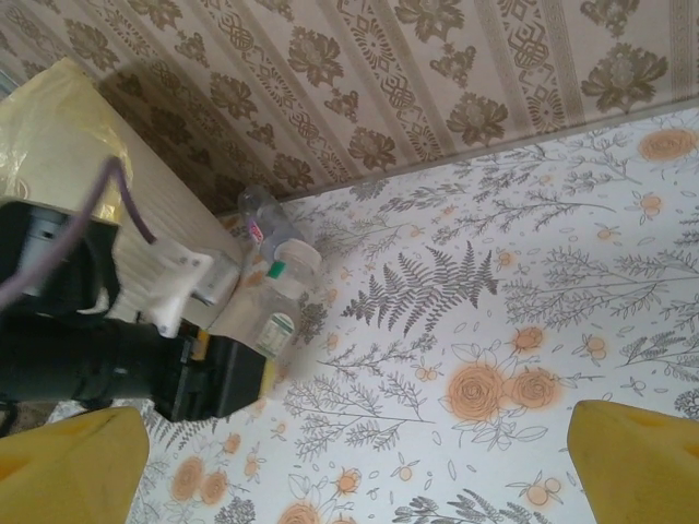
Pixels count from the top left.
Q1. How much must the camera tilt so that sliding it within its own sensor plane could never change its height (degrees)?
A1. around 51°

